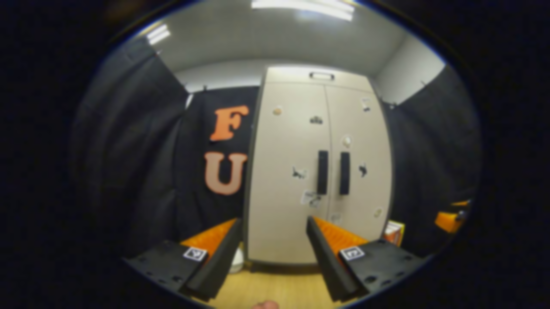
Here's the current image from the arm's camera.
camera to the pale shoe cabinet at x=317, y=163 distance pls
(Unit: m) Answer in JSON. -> {"value_m": 0.392}
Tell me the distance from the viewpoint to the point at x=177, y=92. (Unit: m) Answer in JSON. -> {"value_m": 0.753}
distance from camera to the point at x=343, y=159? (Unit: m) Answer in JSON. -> {"value_m": 0.362}
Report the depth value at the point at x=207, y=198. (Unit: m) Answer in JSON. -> {"value_m": 0.864}
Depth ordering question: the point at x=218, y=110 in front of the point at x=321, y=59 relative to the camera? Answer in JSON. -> {"value": true}
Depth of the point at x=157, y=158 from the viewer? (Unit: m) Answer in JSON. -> {"value_m": 0.624}
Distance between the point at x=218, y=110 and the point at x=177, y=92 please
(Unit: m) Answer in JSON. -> {"value_m": 0.400}
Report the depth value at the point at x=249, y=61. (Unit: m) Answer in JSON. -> {"value_m": 1.643}
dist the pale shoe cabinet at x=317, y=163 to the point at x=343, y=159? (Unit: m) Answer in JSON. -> {"value_m": 0.078}
